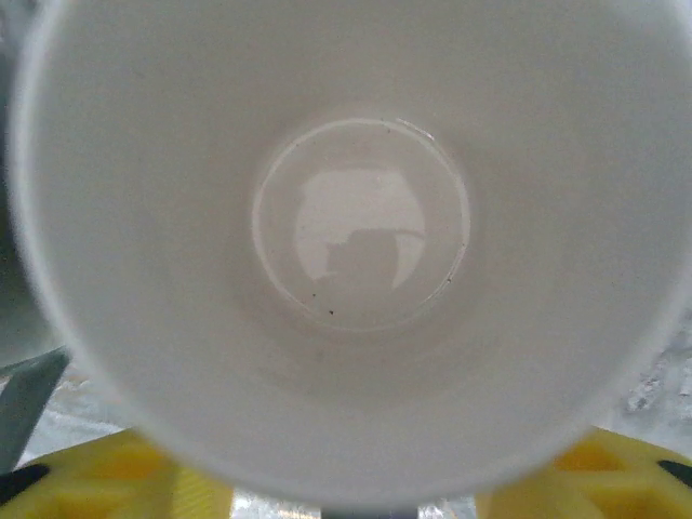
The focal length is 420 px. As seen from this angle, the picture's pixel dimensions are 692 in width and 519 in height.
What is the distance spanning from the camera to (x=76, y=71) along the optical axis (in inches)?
2.21

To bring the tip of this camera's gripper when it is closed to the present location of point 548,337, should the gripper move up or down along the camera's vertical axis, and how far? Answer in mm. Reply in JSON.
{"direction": "up", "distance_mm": 23}

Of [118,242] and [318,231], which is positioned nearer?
[118,242]

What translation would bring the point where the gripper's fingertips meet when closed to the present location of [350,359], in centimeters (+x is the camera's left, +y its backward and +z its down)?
(0.0, -2.0, -0.9)

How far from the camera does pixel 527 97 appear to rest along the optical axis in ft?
0.271

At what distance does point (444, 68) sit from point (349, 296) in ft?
0.233

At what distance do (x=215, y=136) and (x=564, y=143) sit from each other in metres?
0.073

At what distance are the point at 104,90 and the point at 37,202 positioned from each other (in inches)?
0.79

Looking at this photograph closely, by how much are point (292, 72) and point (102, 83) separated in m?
0.052

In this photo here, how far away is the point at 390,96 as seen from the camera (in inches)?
4.94

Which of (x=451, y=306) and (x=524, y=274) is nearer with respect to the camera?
(x=524, y=274)

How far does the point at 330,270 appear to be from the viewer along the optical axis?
13.6cm

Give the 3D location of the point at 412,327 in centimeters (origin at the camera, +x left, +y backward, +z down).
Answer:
(-2.0, -12.9, 2.1)

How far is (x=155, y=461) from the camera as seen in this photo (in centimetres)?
6.9

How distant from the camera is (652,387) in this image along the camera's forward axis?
0.132 m

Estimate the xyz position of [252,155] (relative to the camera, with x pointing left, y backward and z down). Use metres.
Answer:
(0.027, -0.121, -0.030)

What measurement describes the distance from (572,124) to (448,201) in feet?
0.205

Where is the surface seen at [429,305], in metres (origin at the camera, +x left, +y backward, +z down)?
(-0.026, -0.133, 0.014)

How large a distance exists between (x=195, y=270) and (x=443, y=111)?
0.079 meters

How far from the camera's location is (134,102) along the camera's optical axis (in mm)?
68

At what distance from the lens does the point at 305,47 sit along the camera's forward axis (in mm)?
96

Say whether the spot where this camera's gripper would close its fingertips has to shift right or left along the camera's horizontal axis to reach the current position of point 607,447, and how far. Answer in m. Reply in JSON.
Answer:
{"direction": "right", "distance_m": 0.041}

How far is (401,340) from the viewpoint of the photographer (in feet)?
0.406

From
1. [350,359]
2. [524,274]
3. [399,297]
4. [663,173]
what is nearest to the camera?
[663,173]

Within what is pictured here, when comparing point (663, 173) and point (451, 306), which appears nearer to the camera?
point (663, 173)

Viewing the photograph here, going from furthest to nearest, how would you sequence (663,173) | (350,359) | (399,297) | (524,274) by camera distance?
(399,297)
(350,359)
(524,274)
(663,173)

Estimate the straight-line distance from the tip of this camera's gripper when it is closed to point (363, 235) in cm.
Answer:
6.1
